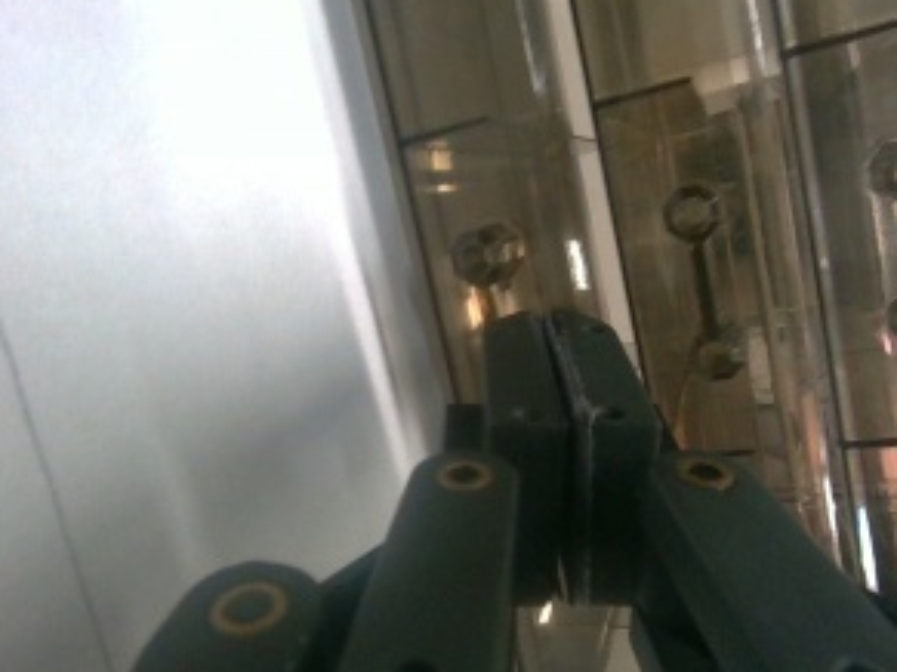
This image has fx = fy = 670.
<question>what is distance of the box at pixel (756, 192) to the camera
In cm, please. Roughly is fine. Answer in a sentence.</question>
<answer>From where the picture was taken, the box at pixel (756, 192) is about 12 cm away.</answer>
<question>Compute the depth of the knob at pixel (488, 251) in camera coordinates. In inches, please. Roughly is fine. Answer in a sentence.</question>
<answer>Relative to the camera, the knob at pixel (488, 251) sits at a depth of 4 in.</answer>
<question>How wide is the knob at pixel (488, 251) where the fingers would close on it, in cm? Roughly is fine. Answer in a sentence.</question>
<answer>To fit around the knob at pixel (488, 251), the fingers should spread 1 cm.</answer>
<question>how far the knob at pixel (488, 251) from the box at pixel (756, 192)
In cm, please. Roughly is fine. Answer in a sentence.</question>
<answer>The box at pixel (756, 192) lies at a distance from the knob at pixel (488, 251) of about 5 cm.</answer>
